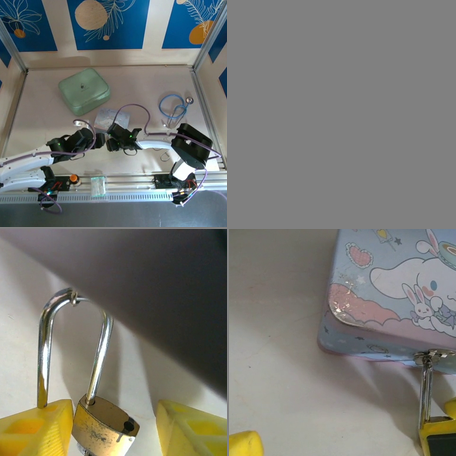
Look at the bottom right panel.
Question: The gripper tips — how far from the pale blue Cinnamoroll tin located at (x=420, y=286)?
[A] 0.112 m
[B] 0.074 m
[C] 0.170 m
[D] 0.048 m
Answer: [A]

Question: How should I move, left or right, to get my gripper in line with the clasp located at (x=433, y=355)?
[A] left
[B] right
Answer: [B]

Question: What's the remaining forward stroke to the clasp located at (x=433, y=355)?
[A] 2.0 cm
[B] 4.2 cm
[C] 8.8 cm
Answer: [C]

